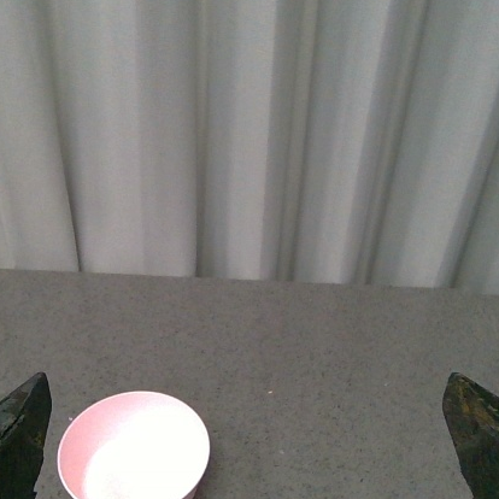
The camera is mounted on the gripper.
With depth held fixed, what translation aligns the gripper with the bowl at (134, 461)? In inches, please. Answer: 2.6 inches to the left and 11.4 inches down, then it's aligned.
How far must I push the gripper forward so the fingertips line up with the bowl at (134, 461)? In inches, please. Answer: That'd be 8.5 inches.
